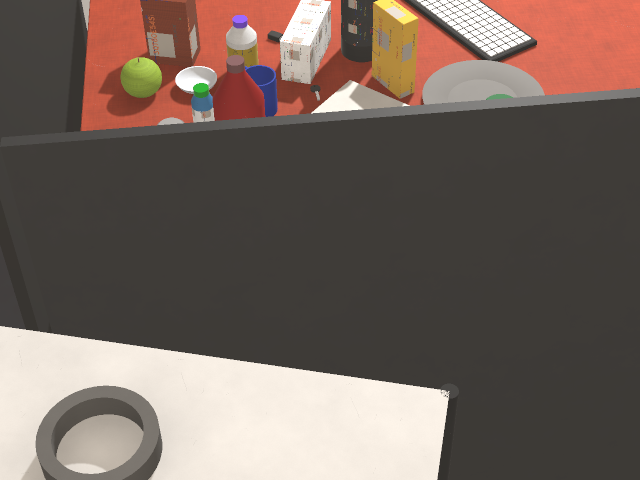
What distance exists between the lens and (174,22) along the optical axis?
7.525 ft

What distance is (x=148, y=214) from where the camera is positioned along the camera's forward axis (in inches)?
64.07

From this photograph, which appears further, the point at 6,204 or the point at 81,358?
the point at 6,204

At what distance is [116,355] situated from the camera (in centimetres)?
101.7

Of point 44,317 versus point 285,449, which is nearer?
point 285,449

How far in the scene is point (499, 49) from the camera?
7.768 feet

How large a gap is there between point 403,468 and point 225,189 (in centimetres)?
75.8

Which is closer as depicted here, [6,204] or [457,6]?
[6,204]

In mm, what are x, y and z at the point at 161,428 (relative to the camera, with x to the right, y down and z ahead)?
(-135, 161, 959)

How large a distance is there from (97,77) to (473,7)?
83.4 centimetres

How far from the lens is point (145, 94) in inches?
89.11

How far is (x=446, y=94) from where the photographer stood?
2.280 m

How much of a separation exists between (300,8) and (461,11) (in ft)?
1.227

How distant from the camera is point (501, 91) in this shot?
7.503ft

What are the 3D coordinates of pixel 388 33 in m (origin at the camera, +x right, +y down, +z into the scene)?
(0.135, -0.407, 2.211)

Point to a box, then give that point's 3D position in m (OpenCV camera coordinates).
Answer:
[305, 41], at (-0.029, -0.400, 2.261)

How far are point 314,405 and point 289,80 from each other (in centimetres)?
143.4

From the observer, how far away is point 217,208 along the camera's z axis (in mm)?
1633
